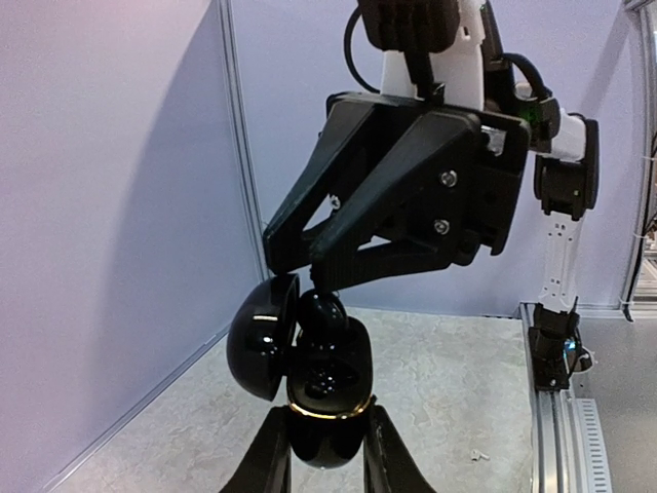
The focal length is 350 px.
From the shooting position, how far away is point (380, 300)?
934 millimetres

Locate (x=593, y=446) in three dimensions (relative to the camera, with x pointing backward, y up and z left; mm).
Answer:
(-368, -319, -419)

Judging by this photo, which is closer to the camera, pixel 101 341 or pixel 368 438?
pixel 368 438

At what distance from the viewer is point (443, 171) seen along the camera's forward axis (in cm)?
12.2

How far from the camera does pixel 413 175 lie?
0.381 ft

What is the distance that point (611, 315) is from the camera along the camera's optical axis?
0.649 meters

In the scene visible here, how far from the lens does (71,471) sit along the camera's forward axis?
419 mm

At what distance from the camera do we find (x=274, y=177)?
0.946m

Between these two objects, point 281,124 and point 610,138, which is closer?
point 610,138

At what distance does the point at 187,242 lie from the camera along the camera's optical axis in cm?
77.8

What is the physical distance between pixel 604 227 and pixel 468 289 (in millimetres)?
378

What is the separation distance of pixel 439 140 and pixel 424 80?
0.036 meters

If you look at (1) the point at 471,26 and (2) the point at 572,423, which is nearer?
(1) the point at 471,26

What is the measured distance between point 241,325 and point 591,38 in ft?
2.786

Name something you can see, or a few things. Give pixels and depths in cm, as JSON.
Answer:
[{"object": "black charging case", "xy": [329, 395], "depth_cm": 8.1}, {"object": "black earbud", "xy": [327, 307], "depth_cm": 10.2}]

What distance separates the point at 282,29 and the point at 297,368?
0.910 m

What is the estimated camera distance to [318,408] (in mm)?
77

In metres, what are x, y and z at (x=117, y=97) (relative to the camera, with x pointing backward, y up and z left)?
(-0.565, 0.286, 0.410)
